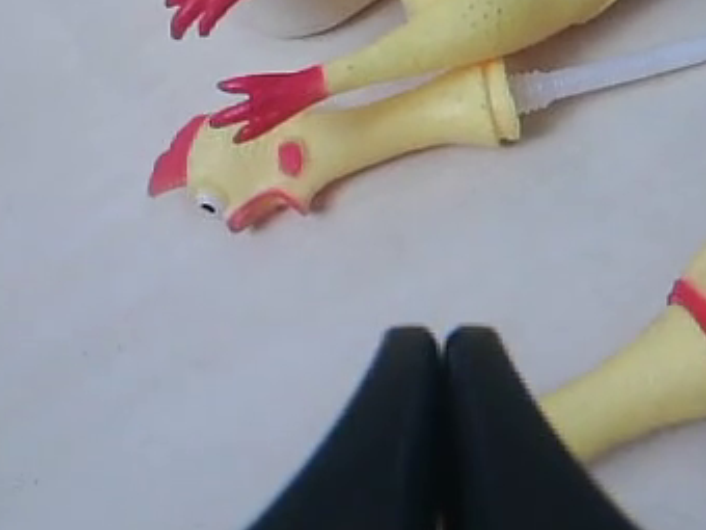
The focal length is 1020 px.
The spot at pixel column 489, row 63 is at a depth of 42.4 cm.
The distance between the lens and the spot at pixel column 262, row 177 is 44.8 cm.
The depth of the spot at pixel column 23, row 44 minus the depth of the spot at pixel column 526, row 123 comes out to 10.6 cm.
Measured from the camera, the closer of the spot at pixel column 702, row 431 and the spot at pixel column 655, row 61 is the spot at pixel column 702, row 431.
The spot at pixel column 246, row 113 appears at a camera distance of 39.3 cm.
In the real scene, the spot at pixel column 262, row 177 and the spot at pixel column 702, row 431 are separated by 20.6 cm, point to point.
